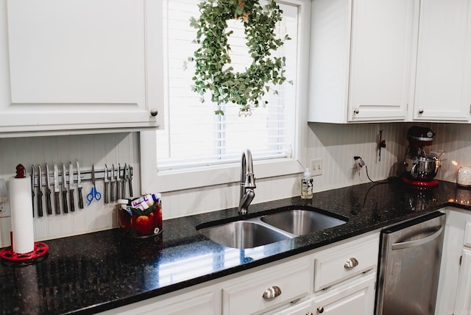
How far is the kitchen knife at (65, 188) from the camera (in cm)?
156.4
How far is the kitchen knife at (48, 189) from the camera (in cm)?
152.9
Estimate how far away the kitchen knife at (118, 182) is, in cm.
169.4
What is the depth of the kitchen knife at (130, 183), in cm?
171.3
